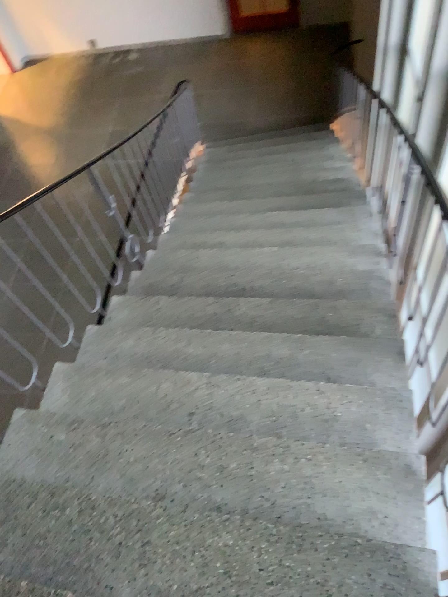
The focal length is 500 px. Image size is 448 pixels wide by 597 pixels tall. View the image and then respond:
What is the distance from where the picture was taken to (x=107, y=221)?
2.84 meters

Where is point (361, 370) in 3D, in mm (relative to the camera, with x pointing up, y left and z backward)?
(-353, -624, -2227)

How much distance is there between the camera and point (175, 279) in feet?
10.3

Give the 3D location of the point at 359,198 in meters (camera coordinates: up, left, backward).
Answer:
(0.77, -1.12, -4.06)

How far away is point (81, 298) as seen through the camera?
254cm

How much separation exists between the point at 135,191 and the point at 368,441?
2.18 metres

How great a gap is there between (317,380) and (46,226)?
139 cm

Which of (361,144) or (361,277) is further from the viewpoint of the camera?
(361,144)

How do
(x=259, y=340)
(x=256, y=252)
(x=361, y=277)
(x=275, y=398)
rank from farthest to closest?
(x=256, y=252)
(x=361, y=277)
(x=259, y=340)
(x=275, y=398)

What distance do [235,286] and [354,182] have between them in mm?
2065

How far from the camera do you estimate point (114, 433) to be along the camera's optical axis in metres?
1.96

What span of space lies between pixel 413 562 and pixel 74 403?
1.43 m

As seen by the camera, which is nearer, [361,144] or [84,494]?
[84,494]

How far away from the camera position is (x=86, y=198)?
2596 mm

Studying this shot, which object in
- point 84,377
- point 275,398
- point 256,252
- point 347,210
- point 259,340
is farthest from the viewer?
point 347,210

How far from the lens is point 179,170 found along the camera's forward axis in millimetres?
4410

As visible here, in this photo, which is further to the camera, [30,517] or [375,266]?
[375,266]

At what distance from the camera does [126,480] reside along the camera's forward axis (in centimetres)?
179

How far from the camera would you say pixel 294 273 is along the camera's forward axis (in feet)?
10.00

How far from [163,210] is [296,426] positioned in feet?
7.77

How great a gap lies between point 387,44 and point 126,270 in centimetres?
332

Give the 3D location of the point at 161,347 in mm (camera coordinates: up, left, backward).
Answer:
(-272, 306, -2449)

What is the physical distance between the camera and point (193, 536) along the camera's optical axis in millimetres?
1542
